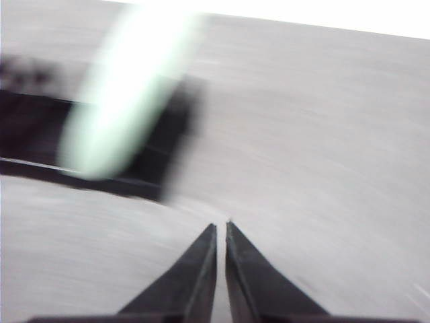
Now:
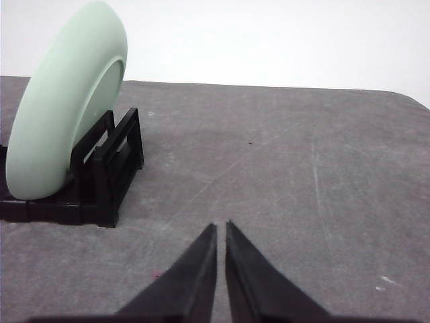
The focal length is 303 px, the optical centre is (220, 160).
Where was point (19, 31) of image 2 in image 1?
out of view
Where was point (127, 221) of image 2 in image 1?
[177, 195]
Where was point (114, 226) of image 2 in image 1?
[165, 199]
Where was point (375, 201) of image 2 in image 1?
[425, 197]
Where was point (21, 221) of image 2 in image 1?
[83, 185]
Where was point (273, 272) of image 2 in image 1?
on the gripper
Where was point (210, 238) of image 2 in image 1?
on the gripper
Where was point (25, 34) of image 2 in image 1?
out of view
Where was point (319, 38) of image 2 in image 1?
out of view
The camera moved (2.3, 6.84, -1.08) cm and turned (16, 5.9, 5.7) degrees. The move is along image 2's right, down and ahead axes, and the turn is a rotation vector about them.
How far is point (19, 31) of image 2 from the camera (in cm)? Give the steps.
In image 1: out of view, so can't triangulate
Estimated depth ≈ 64.8 cm
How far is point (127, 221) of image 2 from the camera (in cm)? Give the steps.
In image 1: (177, 195)
Lens distortion: small
Corrected for the turn = (177, 195) rotated by (-16, -5.9, -5.7) degrees = (148, 294)
Shift in y = 294 − 221 = 73 px
Pixels from centre = 294 − 160 = 134 px
Depth = (focal length × move down − pixels from centre × move ahead) / shift = (303 × 6.84 − 134 × (-1.08)) / 73 = (2072.52 − (-144.72)) / 73 = 2217.24 / 73 = 30.4 cm
